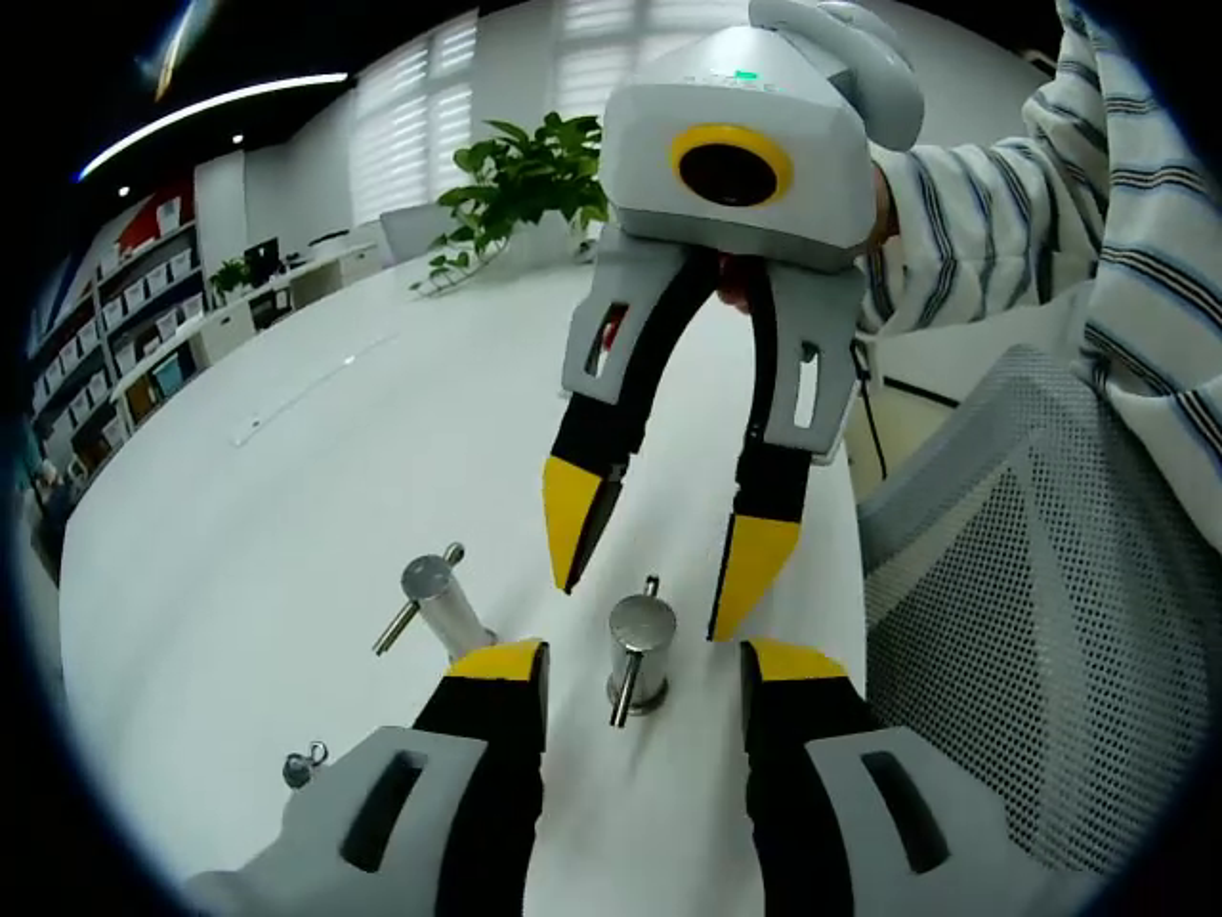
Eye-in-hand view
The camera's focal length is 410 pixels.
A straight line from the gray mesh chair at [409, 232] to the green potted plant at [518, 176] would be 70.8 centimetres long.
